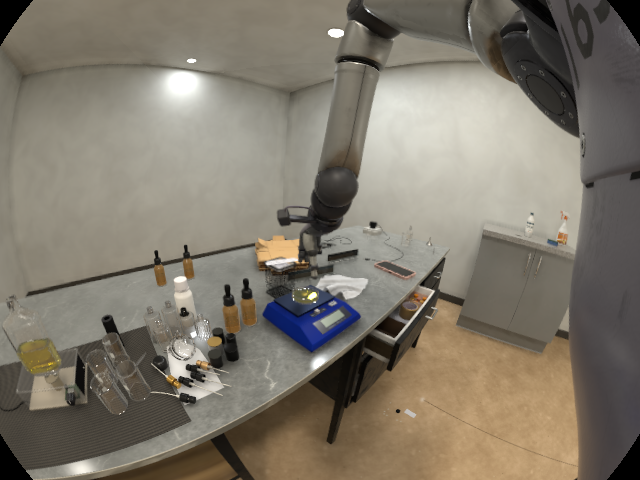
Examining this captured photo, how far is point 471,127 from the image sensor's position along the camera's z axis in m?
1.584

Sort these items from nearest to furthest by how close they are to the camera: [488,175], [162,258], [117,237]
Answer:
[488,175] < [117,237] < [162,258]

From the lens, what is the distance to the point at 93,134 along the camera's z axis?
131.8 cm

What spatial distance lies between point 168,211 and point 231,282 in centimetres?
227.3

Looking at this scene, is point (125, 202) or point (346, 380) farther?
point (125, 202)

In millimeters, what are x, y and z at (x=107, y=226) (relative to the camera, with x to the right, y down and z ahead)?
(-2352, -149, 1706)

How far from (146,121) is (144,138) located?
0.202m

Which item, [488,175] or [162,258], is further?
[162,258]

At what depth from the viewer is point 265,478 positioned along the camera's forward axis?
52.1cm

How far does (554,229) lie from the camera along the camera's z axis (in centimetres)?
119.9

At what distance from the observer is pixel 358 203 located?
2.617m

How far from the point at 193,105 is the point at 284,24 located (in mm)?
1496

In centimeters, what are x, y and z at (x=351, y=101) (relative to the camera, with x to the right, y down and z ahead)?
(4.4, -19.2, 27.1)

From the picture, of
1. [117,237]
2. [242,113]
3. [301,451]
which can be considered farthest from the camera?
[242,113]

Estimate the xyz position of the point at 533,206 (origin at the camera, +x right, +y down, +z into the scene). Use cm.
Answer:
(186.3, -29.2, 132.5)

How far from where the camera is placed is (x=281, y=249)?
34.52 inches

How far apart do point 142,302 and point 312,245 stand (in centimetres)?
49.9

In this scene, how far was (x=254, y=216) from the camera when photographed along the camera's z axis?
3.226 m

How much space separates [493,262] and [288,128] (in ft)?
10.588

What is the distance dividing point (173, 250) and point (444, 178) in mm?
3153

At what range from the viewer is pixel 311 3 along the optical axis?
1015 millimetres

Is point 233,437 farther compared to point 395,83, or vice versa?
point 395,83

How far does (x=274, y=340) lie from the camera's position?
0.426 metres
